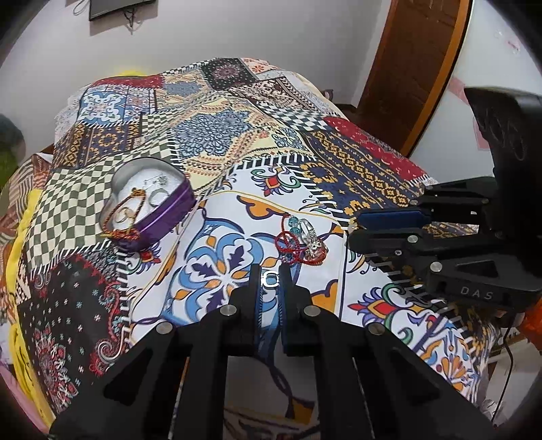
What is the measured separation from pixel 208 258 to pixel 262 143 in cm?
15.3

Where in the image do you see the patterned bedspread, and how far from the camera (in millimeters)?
(217, 142), 265 millimeters

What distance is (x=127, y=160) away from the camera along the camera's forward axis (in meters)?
0.238

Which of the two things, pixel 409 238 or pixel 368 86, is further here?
pixel 368 86

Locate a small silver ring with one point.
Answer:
(270, 280)

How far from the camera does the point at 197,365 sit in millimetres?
50

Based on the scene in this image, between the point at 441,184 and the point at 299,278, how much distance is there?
0.476 ft

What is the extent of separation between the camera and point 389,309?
10.2 centimetres

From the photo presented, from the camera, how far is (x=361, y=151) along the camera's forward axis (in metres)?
0.284

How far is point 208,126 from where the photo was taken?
0.293m

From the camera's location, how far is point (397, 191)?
0.218 meters

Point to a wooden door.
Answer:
(410, 68)

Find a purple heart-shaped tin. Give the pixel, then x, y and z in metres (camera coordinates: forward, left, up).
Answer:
(149, 201), at (0.175, 0.117, 0.016)

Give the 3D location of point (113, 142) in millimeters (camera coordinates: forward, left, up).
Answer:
(302, 312, 150)

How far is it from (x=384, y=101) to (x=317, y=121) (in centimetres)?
181.4

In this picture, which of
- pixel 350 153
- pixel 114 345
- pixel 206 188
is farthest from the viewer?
pixel 350 153

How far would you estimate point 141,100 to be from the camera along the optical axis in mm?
399

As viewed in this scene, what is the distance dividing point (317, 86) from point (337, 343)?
201.6 centimetres

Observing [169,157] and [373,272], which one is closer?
[373,272]

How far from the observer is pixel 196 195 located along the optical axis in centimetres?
21.2

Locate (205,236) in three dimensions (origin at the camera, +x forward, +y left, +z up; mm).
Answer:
(151, 50, -14)
